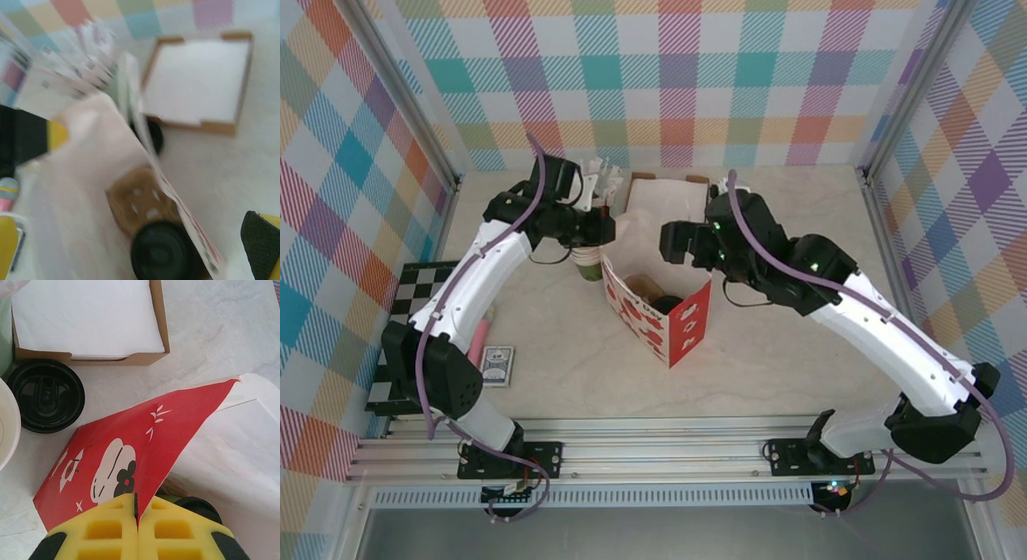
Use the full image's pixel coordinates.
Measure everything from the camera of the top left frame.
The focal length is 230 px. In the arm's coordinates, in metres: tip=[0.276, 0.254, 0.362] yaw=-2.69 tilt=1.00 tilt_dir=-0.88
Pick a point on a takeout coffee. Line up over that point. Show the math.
Takeout coffee: at (161, 257)
Where the gripper would land: (196, 251)
Error right in the image ≈ -0.041 m
Error up in the image ≈ -0.006 m
Image right, in the arm's axes = (cos(yaw), sin(yaw)) = (cos(-2.69), sin(-2.69)) = (-0.900, -0.436)
Image up, in the arm's axes = (-sin(yaw), cos(yaw)) = (0.436, -0.900)
Move = error right * image right + error up * image up = -0.041 * (-0.900, -0.436) + (-0.006) * (0.436, -0.900) = (0.034, 0.023) m
Target = tip + move = (0.276, 0.254) + (0.034, 0.023) = (0.310, 0.277) m
Distance to move = sqrt(0.034^2 + 0.023^2) = 0.041 m
Lined up before the move (within 0.02 m)? 0.041 >= 0.02, so no
